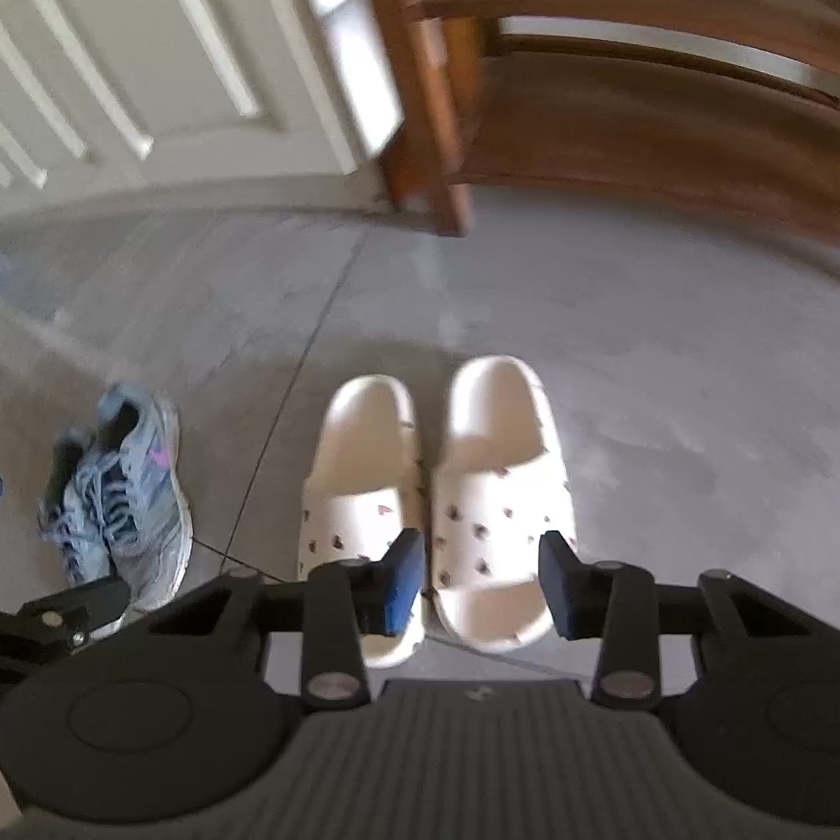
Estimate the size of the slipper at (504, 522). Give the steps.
Real size ≈ 24.4 cm
Edges: (499, 652), (511, 357)
Apparent size = √((511 - 499)² + (652 - 357)²) = 295 px
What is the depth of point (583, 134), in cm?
45.5
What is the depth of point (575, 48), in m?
0.57
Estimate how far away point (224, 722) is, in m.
0.04
